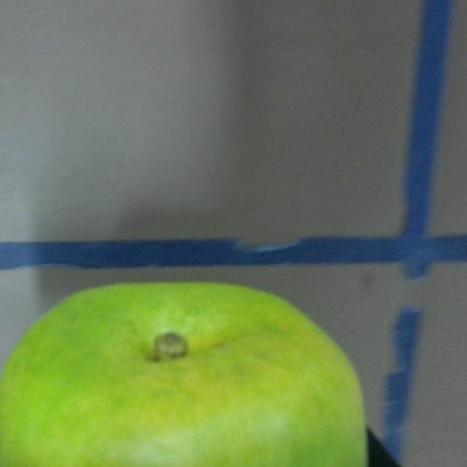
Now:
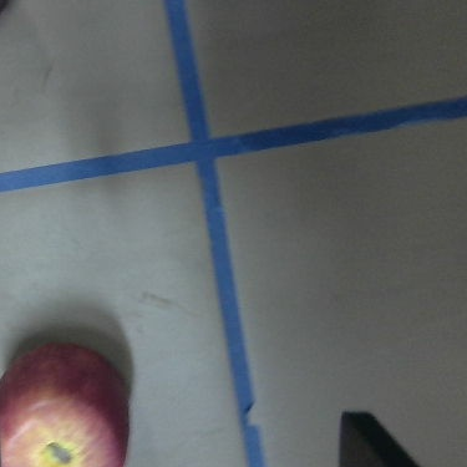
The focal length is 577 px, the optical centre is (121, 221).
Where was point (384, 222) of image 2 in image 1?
hidden
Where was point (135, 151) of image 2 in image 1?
out of view
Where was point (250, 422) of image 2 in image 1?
out of view
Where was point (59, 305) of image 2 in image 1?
out of view
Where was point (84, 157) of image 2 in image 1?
out of view
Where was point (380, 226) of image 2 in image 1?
hidden
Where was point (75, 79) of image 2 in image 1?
out of view
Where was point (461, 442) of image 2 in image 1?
out of view
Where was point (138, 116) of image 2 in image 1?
out of view
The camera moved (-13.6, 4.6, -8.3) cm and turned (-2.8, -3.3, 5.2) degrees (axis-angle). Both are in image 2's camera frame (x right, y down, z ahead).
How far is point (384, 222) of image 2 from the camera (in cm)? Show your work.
Same point in image 1: hidden, so can't triangulate
Estimated depth ≈ 29.4 cm
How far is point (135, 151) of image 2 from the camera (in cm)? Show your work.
Same point in image 1: out of view, so can't triangulate
Estimated depth ≈ 29.1 cm
